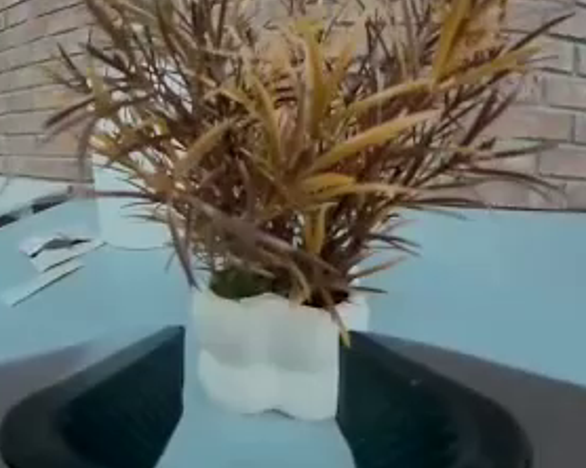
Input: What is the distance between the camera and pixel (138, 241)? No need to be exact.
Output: Depth: 34cm.
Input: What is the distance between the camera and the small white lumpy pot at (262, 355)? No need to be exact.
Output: Depth: 15cm.
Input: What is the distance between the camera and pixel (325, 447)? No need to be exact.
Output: Depth: 15cm.
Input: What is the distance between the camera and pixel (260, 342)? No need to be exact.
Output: Depth: 15cm.
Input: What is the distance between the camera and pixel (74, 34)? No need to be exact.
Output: Depth: 49cm.
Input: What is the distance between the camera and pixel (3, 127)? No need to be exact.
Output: Depth: 61cm.
